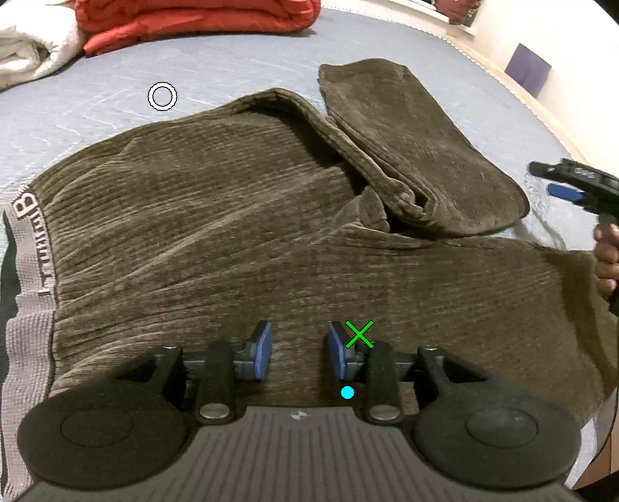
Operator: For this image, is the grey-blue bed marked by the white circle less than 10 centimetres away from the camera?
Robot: Nope
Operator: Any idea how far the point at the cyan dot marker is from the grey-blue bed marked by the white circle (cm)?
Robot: Approximately 42.4 centimetres
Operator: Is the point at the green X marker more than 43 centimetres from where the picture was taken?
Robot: Nope
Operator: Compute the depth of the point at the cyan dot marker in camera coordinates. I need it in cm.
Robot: Approximately 16.2 centimetres
